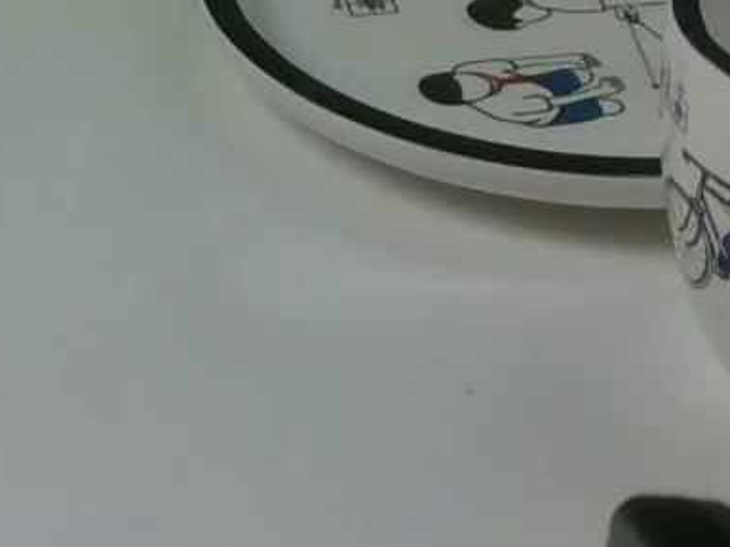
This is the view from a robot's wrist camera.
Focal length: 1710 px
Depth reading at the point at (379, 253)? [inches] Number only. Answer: 15.0
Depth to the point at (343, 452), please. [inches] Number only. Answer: 13.0
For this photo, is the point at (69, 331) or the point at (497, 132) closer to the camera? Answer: point at (69, 331)
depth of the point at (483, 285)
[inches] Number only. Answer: 14.7
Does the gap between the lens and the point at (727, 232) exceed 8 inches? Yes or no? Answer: Yes.
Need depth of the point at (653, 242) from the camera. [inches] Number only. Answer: 15.3
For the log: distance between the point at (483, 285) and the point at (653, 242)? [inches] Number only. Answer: 1.6
